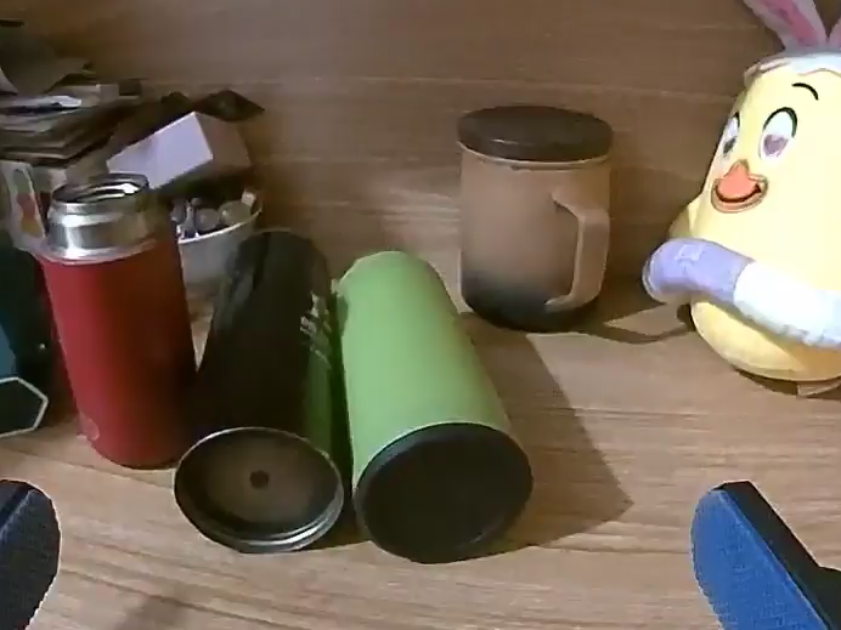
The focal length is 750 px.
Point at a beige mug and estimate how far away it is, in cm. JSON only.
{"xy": [532, 162], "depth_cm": 39.2}
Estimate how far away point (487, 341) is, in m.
0.432
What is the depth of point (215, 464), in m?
0.275
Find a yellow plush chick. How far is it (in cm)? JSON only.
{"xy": [823, 179], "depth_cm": 30.6}
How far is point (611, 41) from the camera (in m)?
0.440
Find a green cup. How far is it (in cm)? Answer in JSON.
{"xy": [438, 463], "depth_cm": 26.1}
